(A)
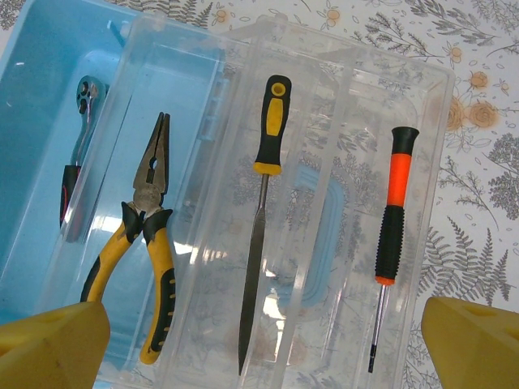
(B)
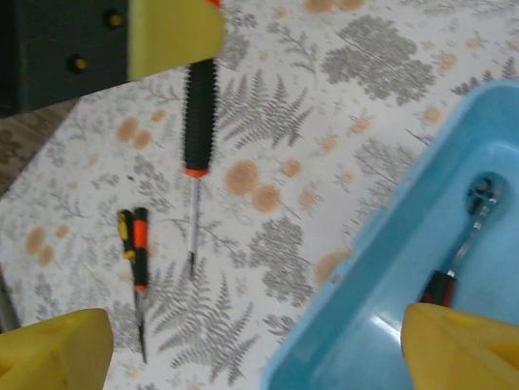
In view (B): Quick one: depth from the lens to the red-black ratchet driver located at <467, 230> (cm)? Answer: Approx. 27.8 cm.
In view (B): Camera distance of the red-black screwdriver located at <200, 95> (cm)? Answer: Approx. 14.1 cm.
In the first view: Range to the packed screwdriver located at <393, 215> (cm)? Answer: Approx. 18.6 cm.
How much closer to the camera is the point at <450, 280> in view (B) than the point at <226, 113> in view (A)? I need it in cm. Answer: 4.4 cm.
